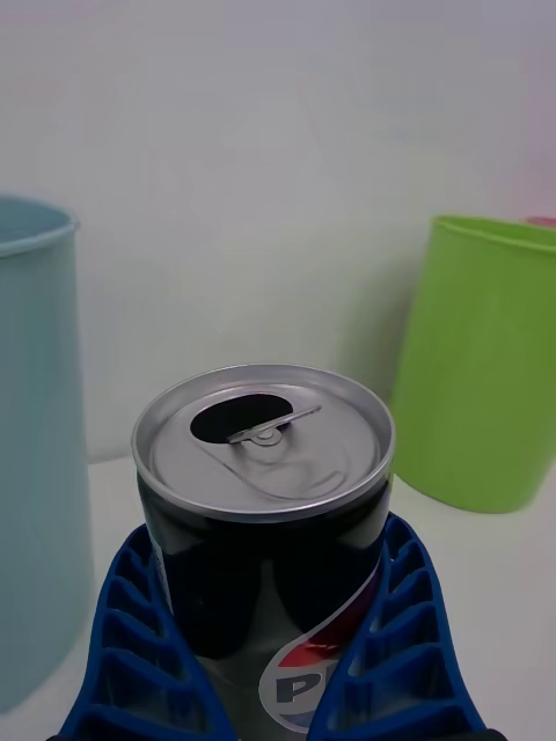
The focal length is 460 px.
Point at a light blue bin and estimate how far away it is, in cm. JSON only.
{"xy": [45, 551], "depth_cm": 20.4}
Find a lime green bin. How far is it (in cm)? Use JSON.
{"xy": [474, 400], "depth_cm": 35.1}
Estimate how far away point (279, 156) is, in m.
0.348
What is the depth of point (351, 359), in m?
0.478
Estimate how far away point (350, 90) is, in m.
0.349
